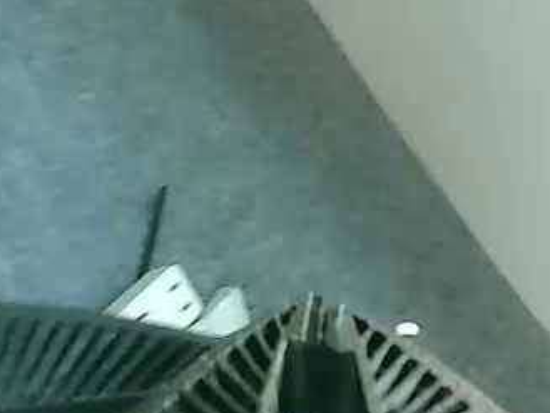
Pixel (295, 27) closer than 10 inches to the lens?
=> No
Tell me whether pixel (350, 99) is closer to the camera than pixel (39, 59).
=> No
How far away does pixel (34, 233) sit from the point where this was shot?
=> About 15.1 inches.
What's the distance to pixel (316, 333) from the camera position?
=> It's roughly 4.8 inches from the lens.
